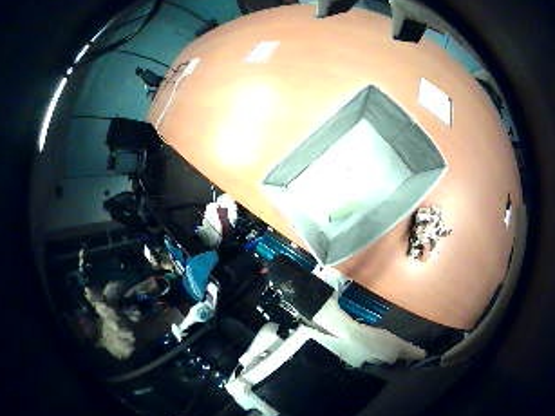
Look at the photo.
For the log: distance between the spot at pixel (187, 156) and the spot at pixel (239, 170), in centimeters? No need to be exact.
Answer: 43
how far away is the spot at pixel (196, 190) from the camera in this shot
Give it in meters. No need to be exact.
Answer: 1.92
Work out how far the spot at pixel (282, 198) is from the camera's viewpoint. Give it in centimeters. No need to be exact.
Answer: 33
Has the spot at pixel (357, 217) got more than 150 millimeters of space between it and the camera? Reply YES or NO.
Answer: YES.
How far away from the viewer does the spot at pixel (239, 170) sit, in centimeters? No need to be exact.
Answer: 51
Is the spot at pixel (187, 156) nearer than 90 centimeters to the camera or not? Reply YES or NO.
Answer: YES.
